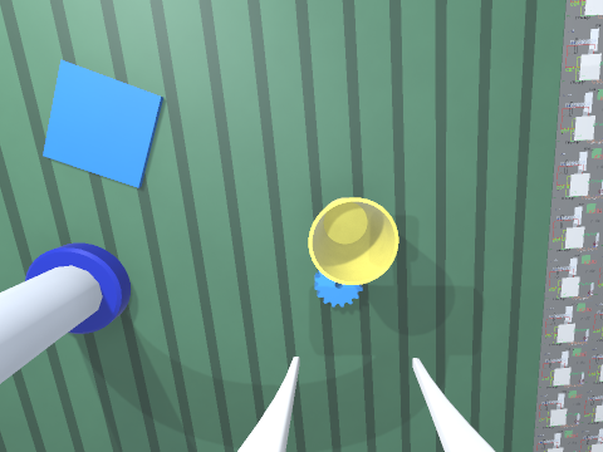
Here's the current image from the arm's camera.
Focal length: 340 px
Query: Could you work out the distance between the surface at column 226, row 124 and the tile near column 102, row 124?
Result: 4.4 in
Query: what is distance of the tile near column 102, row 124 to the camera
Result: 12.9 in
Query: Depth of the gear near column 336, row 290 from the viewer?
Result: 13.5 in
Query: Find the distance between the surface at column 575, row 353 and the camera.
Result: 51.8 in
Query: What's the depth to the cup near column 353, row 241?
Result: 13.5 in
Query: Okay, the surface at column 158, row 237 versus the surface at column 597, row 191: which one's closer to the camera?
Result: the surface at column 158, row 237
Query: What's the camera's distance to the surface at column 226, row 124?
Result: 12.9 in
